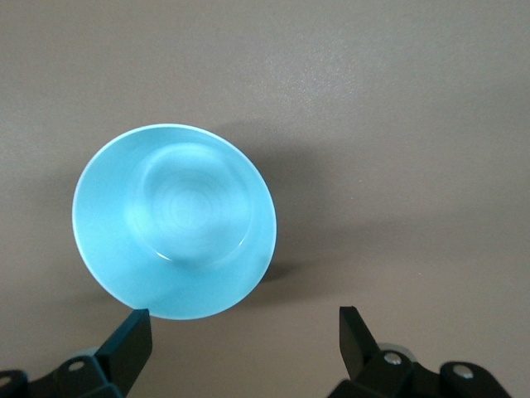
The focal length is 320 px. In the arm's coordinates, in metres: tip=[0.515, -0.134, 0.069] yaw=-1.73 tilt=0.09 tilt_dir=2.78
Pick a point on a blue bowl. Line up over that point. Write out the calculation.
Blue bowl: at (175, 222)
Where the gripper would land: (250, 280)
Offset right in the picture ≈ -0.056 m
Offset up in the picture ≈ 0.028 m
Picture right, in the arm's axes = (cos(yaw), sin(yaw)) = (cos(-1.73), sin(-1.73)) = (-0.159, -0.987)
Picture up, in the arm's axes = (-sin(yaw), cos(yaw)) = (0.987, -0.159)
Move = offset right × picture right + offset up × picture up = -0.056 × (-0.159, -0.987) + 0.028 × (0.987, -0.159) = (0.037, 0.051) m
New position = tip + move = (0.515, -0.134) + (0.037, 0.051) = (0.552, -0.083) m
Length of the move = √(0.037² + 0.051²) = 0.063 m
Lined up before the move (within 0.02 m)? 0.063 ≥ 0.02, so no
